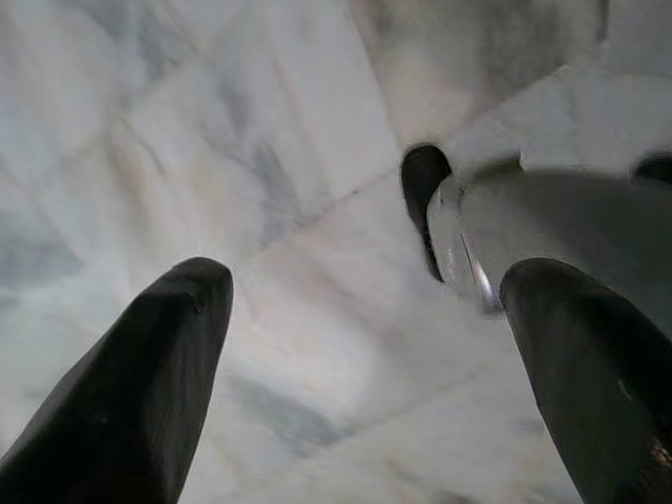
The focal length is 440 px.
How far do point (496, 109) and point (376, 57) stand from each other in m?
0.177

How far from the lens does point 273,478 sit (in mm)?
768

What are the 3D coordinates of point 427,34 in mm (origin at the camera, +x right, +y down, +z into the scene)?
(122, -290, 575)

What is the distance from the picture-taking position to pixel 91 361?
2.41 inches

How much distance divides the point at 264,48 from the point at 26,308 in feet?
2.018

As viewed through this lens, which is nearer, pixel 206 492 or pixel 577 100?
pixel 577 100

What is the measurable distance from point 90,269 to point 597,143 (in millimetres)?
792

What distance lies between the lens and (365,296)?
0.665 metres

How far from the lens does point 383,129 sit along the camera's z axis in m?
0.607

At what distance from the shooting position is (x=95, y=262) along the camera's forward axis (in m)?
0.717

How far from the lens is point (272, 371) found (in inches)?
28.07

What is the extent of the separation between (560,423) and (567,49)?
2.034 ft

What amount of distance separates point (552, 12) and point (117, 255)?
0.721m

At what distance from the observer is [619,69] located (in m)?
0.560

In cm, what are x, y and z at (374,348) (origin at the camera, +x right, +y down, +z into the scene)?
(6.1, 15.1, 68.3)

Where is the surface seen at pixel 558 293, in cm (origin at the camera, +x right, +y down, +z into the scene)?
(4.2, 0.8, 8.1)

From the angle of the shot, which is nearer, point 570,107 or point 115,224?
point 570,107

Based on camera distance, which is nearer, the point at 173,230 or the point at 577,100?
the point at 577,100

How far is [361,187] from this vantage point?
0.629m

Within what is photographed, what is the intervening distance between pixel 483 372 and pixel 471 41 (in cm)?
48.1

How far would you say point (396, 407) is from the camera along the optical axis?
27.88 inches
